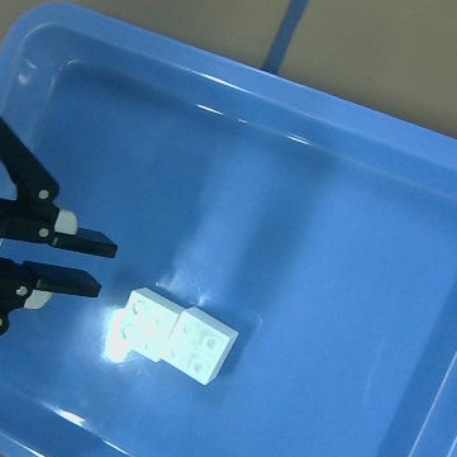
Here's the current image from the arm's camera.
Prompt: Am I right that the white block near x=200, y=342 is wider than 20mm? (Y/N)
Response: Y

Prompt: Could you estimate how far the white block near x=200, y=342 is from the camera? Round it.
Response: The white block near x=200, y=342 sits about 33cm away.

